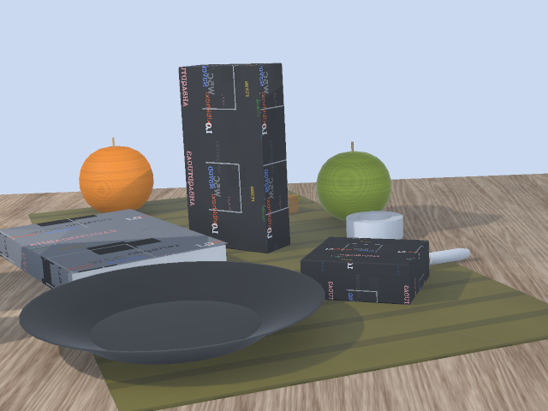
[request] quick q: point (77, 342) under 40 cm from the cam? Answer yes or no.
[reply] No.
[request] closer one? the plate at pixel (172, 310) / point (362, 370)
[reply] Point (362, 370).
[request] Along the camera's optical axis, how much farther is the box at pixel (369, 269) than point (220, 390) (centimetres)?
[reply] Approximately 14.2 cm.
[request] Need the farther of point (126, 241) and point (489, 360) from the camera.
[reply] Point (126, 241).
